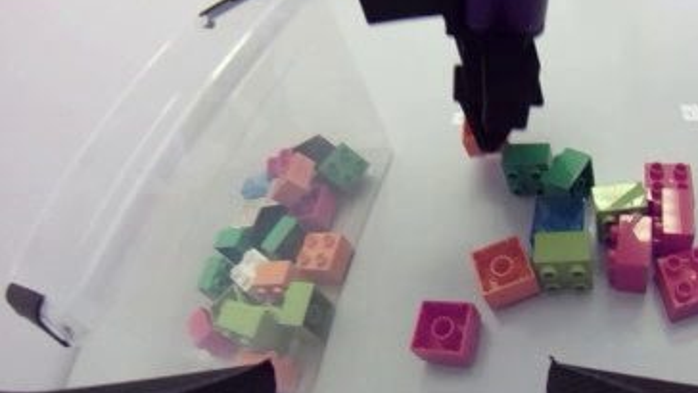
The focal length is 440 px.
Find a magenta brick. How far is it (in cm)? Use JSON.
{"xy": [689, 284], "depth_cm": 19.2}
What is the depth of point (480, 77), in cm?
21.5
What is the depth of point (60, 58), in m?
0.398
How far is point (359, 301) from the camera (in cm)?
30.2
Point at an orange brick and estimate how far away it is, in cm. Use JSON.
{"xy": [323, 261], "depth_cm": 28.7}
